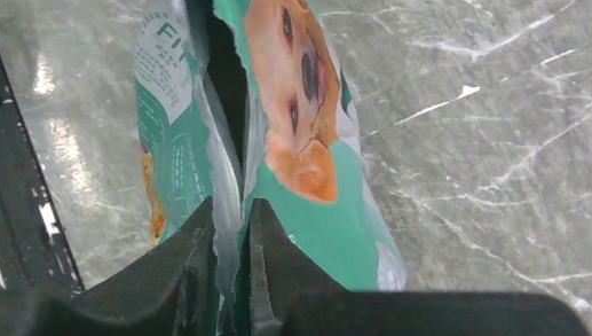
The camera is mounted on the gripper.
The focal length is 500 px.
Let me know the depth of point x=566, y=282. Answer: Roughly 20 inches
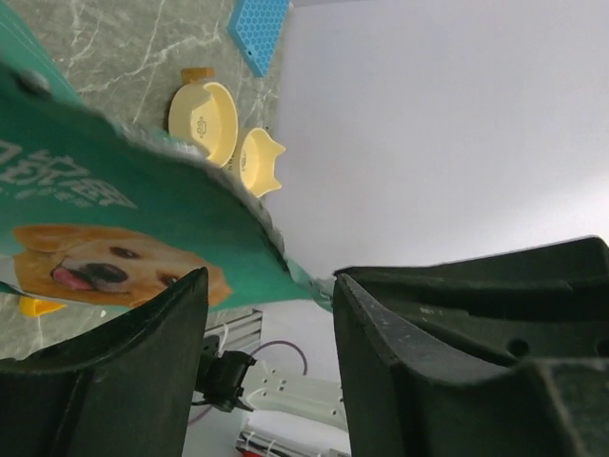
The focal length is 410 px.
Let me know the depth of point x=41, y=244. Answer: Roughly 7 inches
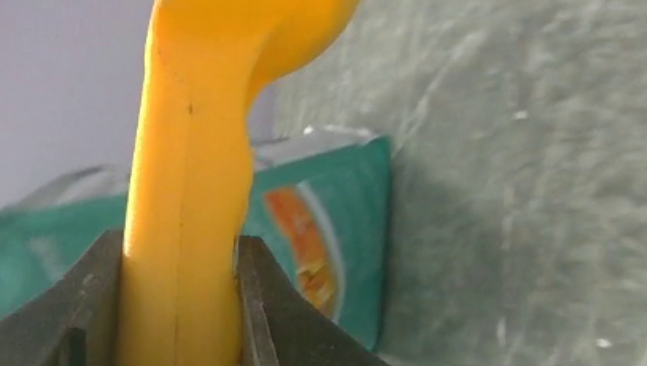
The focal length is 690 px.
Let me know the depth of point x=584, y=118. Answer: Roughly 16 inches
